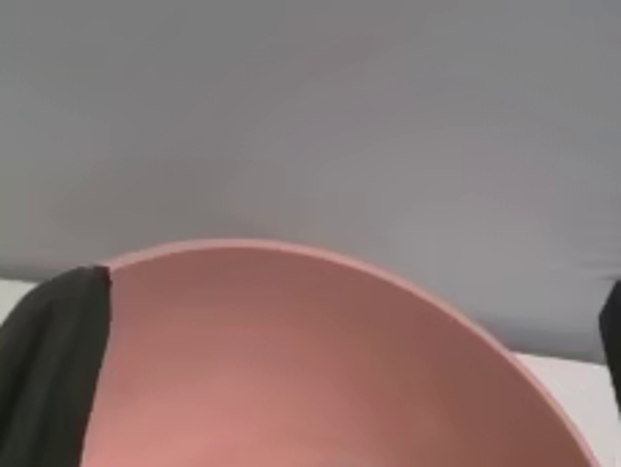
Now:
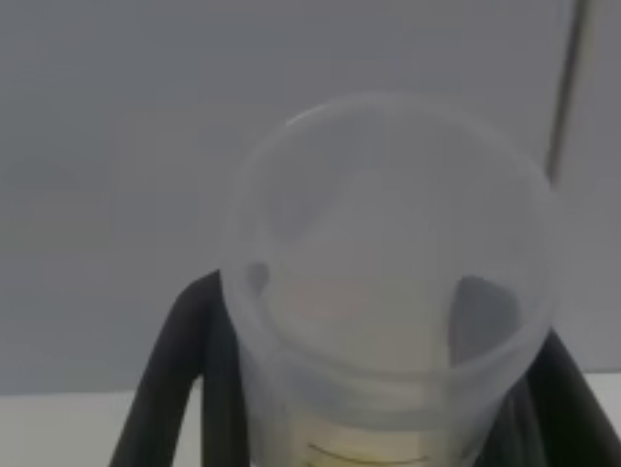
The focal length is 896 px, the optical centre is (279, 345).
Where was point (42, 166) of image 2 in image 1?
out of view
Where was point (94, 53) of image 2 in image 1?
out of view
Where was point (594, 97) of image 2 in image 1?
out of view
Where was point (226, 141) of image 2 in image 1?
out of view
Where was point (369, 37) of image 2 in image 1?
out of view
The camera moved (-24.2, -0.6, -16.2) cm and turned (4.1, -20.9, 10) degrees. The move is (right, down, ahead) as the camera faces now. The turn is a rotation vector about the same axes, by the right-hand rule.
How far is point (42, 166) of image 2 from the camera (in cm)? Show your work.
Match in image 1: out of view, so can't triangulate
Depth by eye: about 36.4 cm
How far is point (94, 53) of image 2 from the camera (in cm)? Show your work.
Match in image 1: out of view, so can't triangulate
Depth by eye: about 32.7 cm
